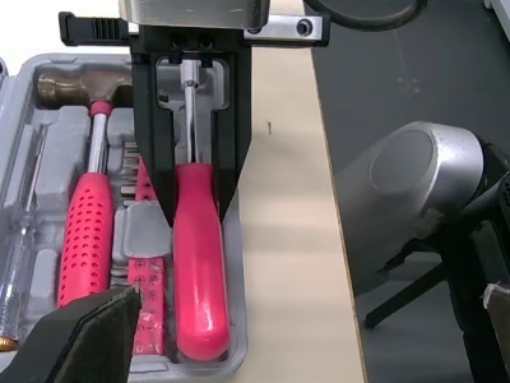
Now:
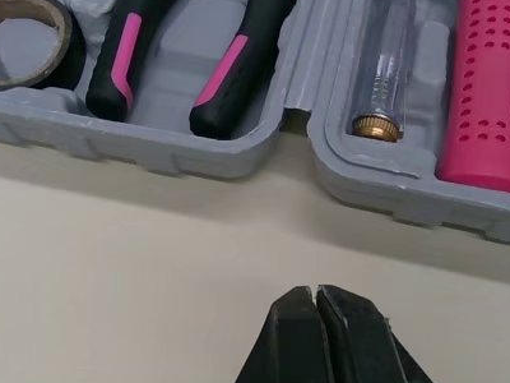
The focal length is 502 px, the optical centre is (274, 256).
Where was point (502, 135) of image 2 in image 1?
hidden
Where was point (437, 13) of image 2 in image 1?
[56, 237]
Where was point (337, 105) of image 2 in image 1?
out of view
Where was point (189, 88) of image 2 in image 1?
out of view
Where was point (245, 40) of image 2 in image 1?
out of view
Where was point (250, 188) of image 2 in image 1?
out of view
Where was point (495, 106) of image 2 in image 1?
hidden
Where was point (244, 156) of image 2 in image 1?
out of view
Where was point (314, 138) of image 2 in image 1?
out of view
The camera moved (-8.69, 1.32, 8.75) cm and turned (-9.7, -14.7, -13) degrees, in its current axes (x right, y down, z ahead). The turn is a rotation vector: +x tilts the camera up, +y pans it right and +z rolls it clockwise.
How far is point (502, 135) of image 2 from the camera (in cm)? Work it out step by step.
Match in image 1: hidden, so can't triangulate
Depth by eye ≈ 13.0 cm
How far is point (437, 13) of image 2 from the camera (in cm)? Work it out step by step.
Match in image 1: (56, 237)
Lens distortion: small
Corrected for the turn = (56, 237) rotated by (9.7, 14.7, 13) degrees = (211, 123)
Shift in x = 211 - 437 = -226 px
Pixels from centre = 211 - 274 = -63 px
Depth = (focal length × move right - pixels from centre × move ahead) / shift = (502 × (-8.69) - (-63) × 8.75) / (-226) = (-4362.38 - (-551.25)) / (-226) = -3811.13 / (-226) = 16.9 cm
